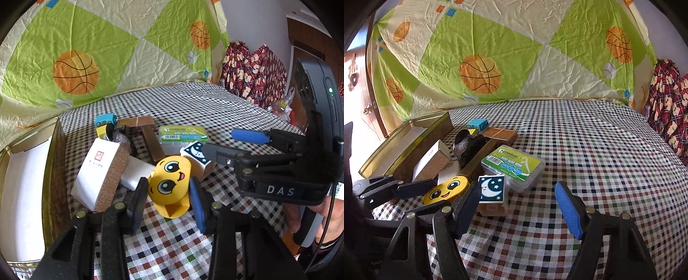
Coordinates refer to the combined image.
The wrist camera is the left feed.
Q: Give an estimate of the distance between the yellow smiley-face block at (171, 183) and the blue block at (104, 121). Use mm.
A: 184
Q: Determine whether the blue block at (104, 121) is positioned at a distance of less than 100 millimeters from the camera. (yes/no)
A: no
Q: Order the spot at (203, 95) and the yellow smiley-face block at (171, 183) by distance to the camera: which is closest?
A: yellow smiley-face block at (171, 183)
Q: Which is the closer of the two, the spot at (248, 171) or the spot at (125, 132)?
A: spot at (248, 171)
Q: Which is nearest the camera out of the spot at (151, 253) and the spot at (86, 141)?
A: spot at (151, 253)
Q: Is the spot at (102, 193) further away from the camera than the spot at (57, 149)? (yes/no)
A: no
